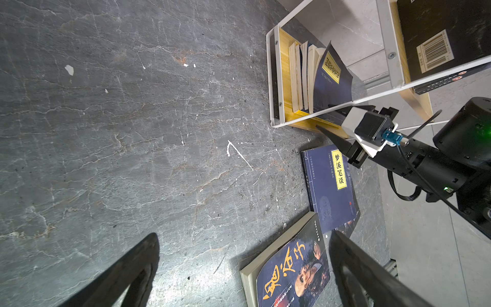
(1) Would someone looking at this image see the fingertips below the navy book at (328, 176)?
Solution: yes
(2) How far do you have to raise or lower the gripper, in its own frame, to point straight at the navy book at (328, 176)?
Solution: down 16.0 cm
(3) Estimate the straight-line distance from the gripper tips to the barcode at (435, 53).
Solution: 31.1 cm
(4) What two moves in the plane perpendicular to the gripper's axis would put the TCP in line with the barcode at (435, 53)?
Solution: right 24.2 cm and up 8.7 cm
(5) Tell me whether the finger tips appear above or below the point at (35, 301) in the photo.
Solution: above
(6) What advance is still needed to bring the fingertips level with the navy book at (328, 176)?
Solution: 27.7 cm
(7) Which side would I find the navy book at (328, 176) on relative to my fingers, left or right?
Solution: right
